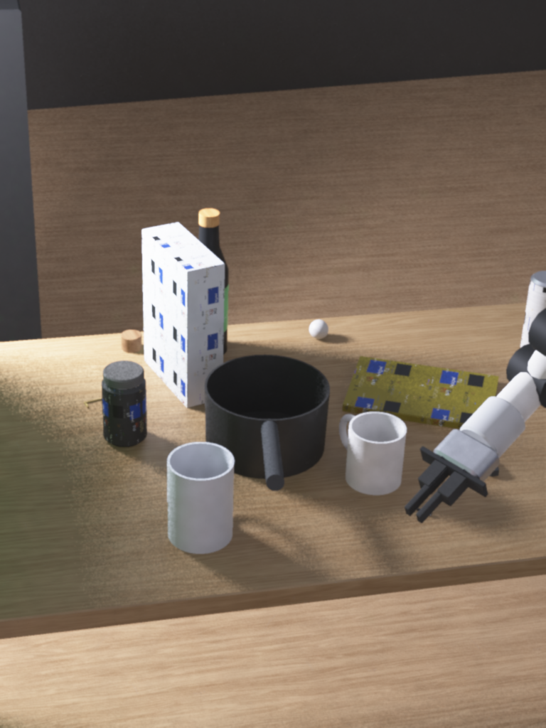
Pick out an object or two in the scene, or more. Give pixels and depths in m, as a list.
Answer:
- ball (318, 329): 2.090 m
- mug (373, 451): 1.721 m

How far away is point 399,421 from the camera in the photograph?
1.761 meters

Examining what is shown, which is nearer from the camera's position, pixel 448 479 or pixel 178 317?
pixel 448 479

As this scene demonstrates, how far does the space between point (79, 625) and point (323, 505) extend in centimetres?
36.2

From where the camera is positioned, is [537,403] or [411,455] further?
[411,455]

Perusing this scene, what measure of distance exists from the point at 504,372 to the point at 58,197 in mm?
2691

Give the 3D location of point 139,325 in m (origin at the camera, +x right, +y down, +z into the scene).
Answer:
(-0.372, -0.108, 3.709)

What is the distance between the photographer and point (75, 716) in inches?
95.99

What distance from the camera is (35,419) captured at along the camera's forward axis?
1885 mm

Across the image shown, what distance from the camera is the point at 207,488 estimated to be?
5.216 feet

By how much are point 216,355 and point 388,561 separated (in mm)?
430

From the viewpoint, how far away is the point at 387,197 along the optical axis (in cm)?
452.9

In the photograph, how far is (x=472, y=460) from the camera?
1.590 metres

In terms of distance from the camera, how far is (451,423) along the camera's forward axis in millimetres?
1897

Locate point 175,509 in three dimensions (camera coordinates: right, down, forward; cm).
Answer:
(-11.8, 17.7, 161.8)

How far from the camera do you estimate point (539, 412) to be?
194.4 cm

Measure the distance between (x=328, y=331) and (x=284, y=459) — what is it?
0.387 m

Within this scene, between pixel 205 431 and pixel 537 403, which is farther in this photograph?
pixel 205 431
